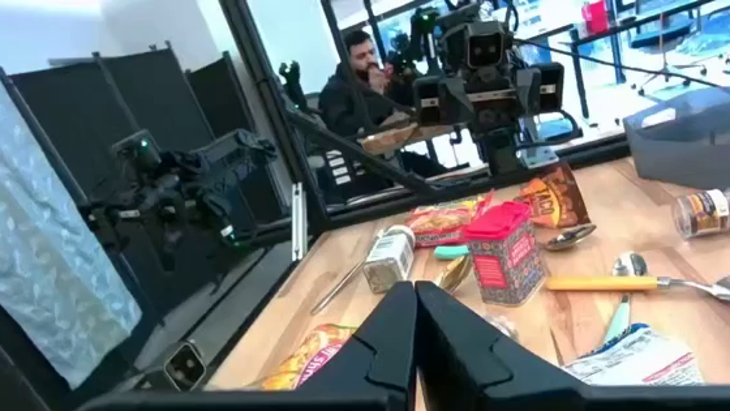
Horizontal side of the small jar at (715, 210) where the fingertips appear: left
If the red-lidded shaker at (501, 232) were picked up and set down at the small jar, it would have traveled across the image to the right.
